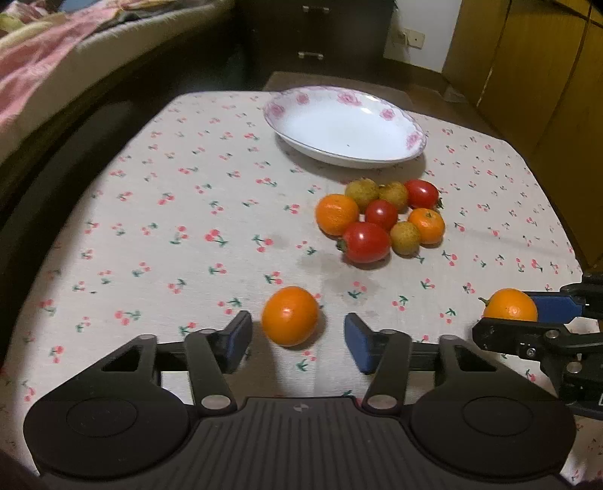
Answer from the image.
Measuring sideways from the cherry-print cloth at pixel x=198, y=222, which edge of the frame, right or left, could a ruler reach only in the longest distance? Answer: Right
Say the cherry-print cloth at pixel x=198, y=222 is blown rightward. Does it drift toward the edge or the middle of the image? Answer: The middle
